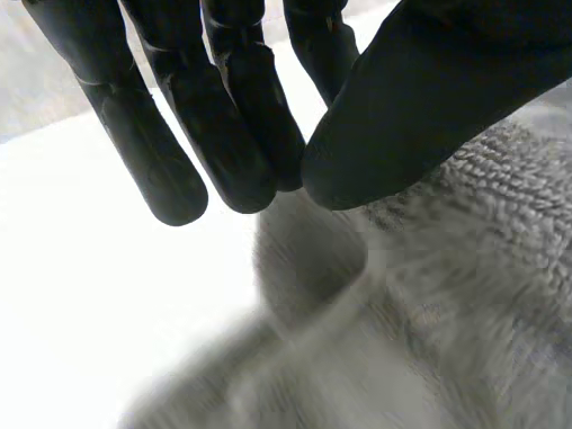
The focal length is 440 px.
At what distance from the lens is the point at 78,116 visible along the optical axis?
0.635 metres

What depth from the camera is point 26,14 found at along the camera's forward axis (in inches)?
22.80

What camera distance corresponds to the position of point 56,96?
63.0 cm

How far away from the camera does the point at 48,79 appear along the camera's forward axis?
61.8cm
